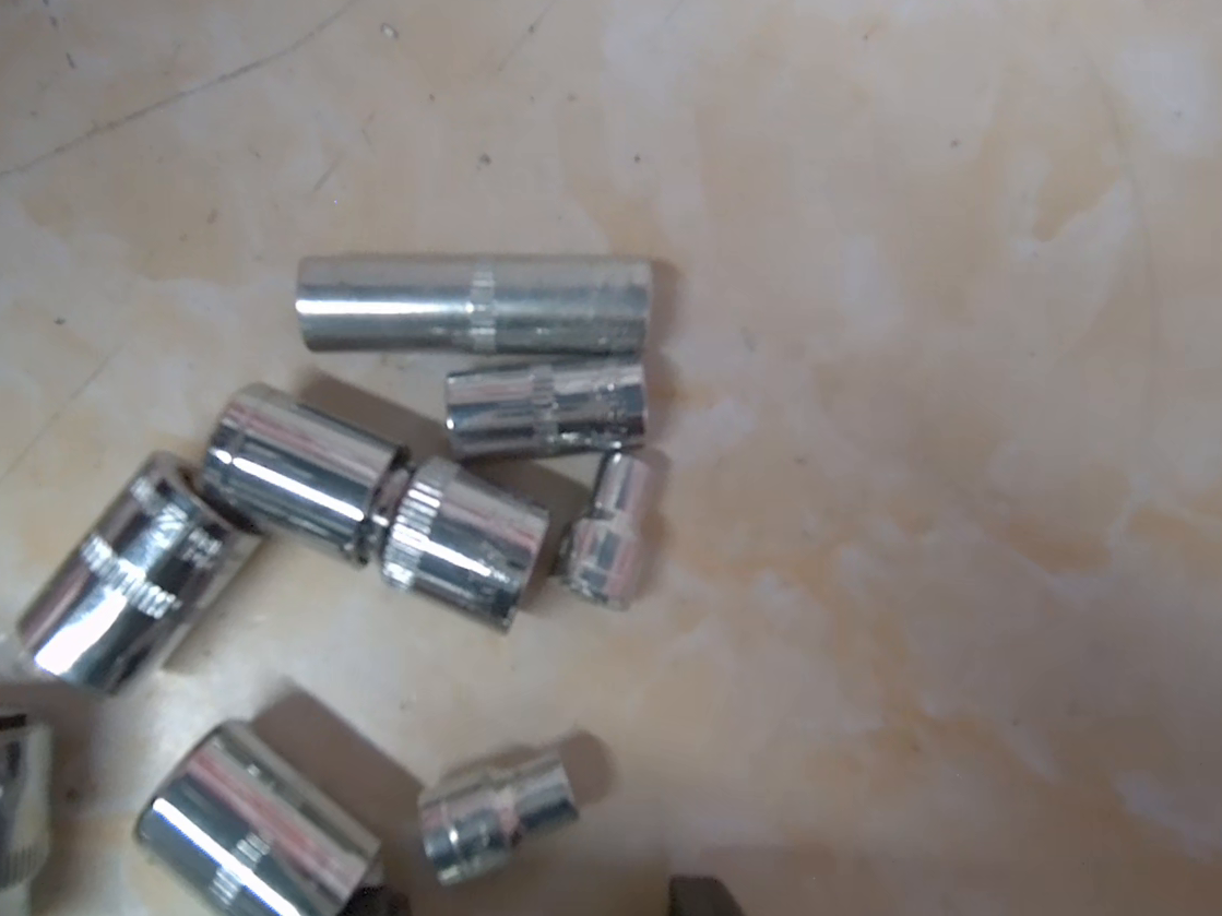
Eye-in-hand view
1. Please state how far the short socket at pixel [500, 809] has to travel left/right, up/down and forward/back, in directions relative to the camera, to get to the loose sockets at pixel [371, 506]. [m] Roughly is fine. Use signs: + is right and up and forward.
[-0.02, 0.04, 0.00]
2. If the loose sockets were slid to the long socket at pixel [470, 304], which way would it move in the image, down or up?
up
3. If the robot picked up the long socket at pixel [470, 304], which horizontal direction would it need to carry it to reach the medium socket at pixel [269, 845]?
left
4. To place the loose sockets at the medium socket at pixel [269, 845], would a person move it down or up in the picture?
down
